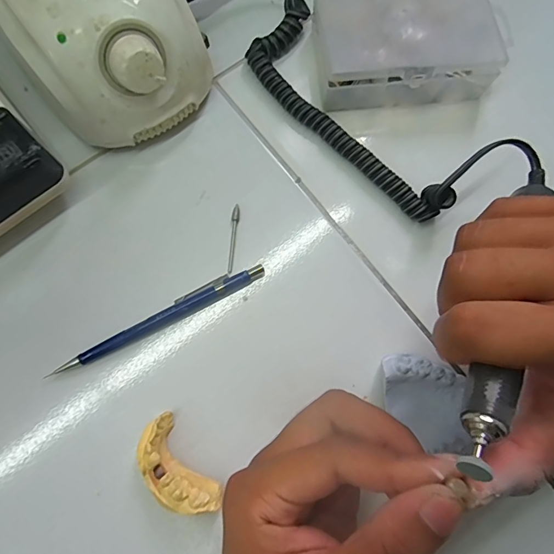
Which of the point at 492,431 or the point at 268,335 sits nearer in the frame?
the point at 492,431

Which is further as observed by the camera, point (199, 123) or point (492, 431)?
point (199, 123)

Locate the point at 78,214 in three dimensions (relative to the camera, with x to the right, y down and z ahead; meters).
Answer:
(-0.128, -0.040, 0.267)

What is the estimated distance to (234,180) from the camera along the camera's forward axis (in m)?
0.280

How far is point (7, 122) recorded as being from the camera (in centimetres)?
21.4

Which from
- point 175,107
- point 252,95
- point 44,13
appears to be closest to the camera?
point 44,13

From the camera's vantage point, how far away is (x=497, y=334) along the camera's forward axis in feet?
0.485

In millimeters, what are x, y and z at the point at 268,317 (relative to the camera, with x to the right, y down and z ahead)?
(-5, 25, 257)

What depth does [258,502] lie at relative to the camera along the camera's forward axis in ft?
0.510

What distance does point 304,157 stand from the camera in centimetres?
28.4

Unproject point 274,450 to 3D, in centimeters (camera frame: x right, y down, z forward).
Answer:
(-0.1, 7.3, 17.5)

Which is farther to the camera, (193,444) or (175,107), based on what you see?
(175,107)

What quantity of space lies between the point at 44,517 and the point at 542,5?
2.095 feet

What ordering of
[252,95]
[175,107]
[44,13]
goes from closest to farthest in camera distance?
[44,13] < [175,107] < [252,95]

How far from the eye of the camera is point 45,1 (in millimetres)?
216

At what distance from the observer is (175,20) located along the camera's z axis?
9.46 inches

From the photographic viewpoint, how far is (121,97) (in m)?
0.244

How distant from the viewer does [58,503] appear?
429 millimetres

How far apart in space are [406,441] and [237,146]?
0.213m

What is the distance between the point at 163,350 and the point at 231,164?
131 mm

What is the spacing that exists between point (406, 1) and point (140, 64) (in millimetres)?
176

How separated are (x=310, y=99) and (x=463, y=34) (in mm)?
106

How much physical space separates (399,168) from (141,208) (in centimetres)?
17.8
